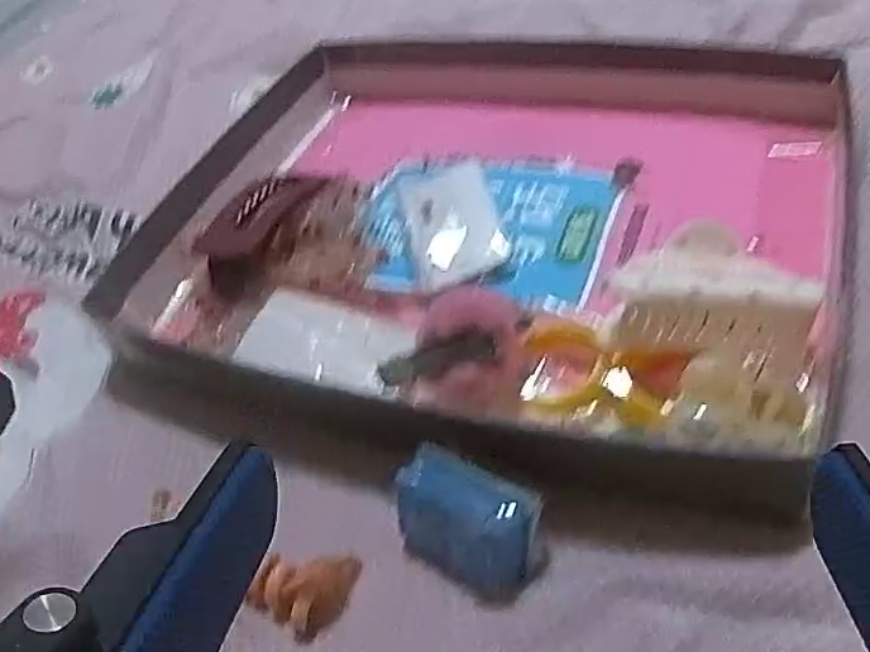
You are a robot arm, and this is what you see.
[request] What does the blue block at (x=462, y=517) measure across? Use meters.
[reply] 0.049 meters.
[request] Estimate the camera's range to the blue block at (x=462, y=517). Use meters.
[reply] 0.214 meters.
